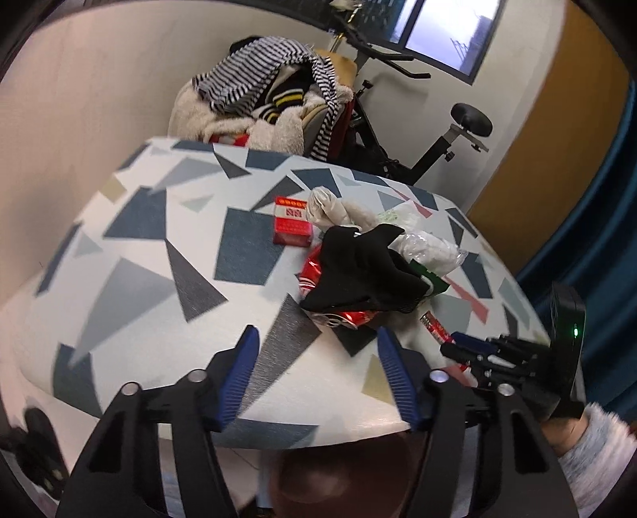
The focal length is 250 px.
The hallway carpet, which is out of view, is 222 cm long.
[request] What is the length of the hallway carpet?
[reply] 222 cm
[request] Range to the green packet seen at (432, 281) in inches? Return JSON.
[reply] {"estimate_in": 10.3}
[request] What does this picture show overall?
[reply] A gripper camera looks over a table with a geometric pattern that holds a small pile of cloth, plastic and packaging, with a heap of clothes and an exercise bike behind it.
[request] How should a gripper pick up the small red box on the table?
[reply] Grip it gently by opposite sides so that it isn't crushed.
